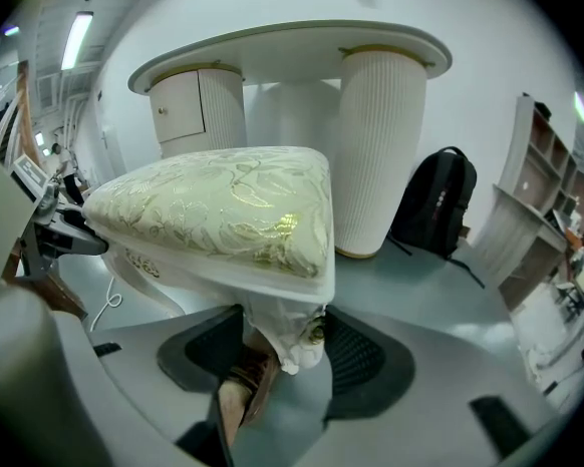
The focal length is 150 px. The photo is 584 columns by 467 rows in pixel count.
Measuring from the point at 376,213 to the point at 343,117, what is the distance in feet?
1.056

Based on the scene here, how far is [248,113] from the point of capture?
75.1 centimetres

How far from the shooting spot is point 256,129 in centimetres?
79.8

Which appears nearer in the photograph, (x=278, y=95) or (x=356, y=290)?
(x=356, y=290)

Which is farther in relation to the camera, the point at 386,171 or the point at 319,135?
the point at 319,135

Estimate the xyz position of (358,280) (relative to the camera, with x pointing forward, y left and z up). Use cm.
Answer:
(52.5, -24.8, -17.1)

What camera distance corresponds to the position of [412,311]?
16.33 inches

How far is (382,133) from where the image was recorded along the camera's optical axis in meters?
0.336

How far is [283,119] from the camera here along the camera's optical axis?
2.394 feet

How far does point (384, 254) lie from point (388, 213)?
0.229 metres

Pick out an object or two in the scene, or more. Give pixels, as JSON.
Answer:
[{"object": "black backpack", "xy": [442, 206]}]

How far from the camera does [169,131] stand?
378 millimetres

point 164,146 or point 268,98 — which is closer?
point 164,146

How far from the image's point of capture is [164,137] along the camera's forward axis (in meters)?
0.391

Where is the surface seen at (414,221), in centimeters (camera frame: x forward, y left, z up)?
(61.4, -58.3, 5.6)

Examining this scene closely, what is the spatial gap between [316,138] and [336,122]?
135 millimetres

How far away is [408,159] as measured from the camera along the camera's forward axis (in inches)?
14.49

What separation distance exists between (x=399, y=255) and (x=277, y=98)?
3.306ft
